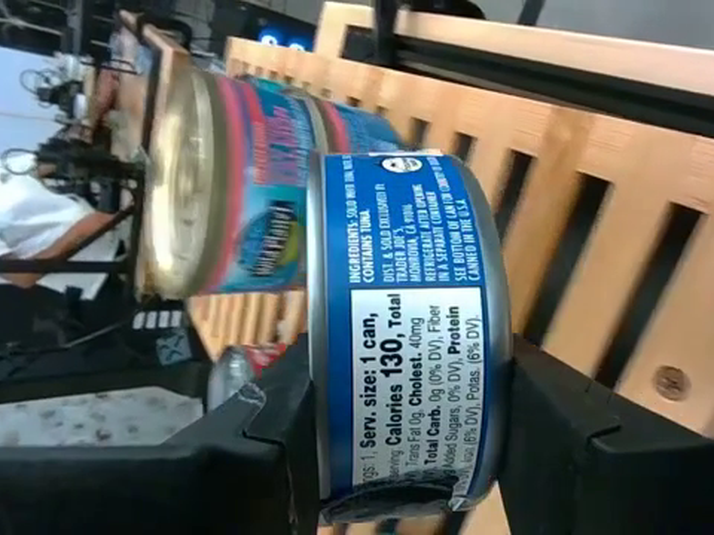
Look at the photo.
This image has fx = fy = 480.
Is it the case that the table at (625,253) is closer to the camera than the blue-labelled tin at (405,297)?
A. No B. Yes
A.
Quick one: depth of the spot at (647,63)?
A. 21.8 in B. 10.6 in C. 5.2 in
B.
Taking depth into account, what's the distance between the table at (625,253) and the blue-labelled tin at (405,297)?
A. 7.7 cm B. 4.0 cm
A.
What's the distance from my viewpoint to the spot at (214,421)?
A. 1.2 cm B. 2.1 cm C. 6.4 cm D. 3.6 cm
C.
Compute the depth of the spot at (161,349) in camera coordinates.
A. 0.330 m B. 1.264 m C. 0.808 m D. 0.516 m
D.
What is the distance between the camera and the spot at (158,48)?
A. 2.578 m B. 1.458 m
B.
